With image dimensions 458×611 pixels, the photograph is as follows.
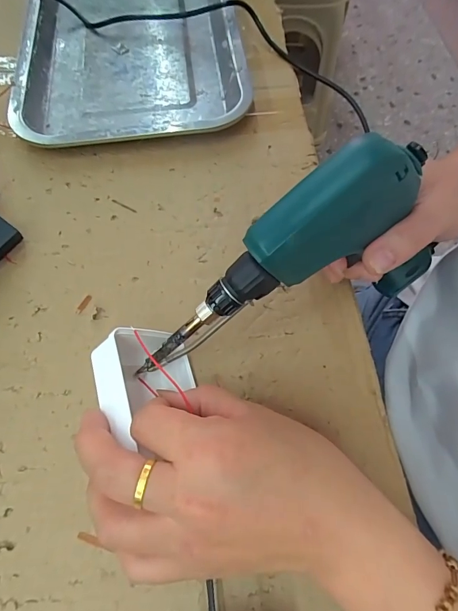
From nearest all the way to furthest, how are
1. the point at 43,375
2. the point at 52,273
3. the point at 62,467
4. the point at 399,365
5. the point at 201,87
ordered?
the point at 62,467 < the point at 43,375 < the point at 52,273 < the point at 399,365 < the point at 201,87

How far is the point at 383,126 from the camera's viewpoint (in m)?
1.500

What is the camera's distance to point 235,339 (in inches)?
10.03

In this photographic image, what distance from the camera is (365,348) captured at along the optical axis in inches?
9.81

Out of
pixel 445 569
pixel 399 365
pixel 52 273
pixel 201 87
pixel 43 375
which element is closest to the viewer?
pixel 445 569

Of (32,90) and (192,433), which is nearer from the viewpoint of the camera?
(192,433)

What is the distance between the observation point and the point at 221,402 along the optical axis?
20.1cm

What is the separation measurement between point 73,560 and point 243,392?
130 mm

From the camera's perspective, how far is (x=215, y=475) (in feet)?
0.492

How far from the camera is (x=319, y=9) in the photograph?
1045 millimetres

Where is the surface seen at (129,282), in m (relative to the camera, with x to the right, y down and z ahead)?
(-0.073, -0.017, 0.273)

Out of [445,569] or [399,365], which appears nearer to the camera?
[445,569]

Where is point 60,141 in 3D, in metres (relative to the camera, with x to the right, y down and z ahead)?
(-0.139, -0.135, 0.305)

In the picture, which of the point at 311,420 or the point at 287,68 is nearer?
the point at 311,420

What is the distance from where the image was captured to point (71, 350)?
25.0 centimetres

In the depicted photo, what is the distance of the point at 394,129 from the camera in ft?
4.913

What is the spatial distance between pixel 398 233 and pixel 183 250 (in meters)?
0.149

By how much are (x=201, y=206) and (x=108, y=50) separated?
0.220 m

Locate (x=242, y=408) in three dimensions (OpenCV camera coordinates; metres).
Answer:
(0.007, 0.053, 0.194)

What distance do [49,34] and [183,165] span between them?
0.233 m

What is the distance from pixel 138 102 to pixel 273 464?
13.19 inches

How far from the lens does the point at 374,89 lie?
1637 mm

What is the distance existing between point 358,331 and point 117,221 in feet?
0.651
